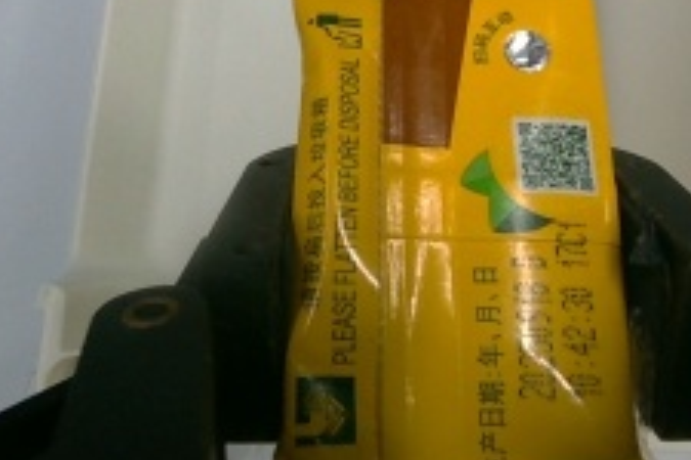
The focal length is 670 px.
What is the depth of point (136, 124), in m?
0.25
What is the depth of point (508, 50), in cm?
8.8
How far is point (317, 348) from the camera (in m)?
0.08
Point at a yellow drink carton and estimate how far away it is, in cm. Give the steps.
Position in the image: (456, 249)
Endpoints: (299, 242), (618, 242)
Apparent span = 618 − 299 = 319 px
Physical span ≈ 3.9 cm
Depth = focal length × physical span / apparent span = 670 × 3.9 / 319 = 8.2 cm
